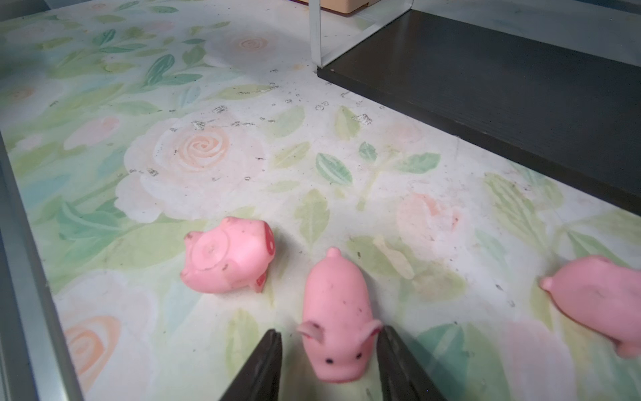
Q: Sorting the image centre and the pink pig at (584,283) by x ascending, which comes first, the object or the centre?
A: the centre
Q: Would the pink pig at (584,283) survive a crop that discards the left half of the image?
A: yes
